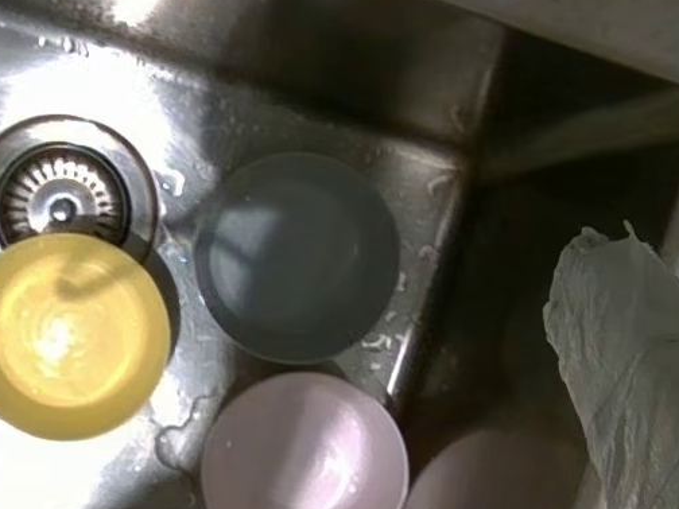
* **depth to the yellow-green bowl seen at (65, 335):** 47.3 cm
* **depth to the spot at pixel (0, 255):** 46.2 cm
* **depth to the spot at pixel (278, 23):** 43.8 cm
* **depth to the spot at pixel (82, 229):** 52.3 cm
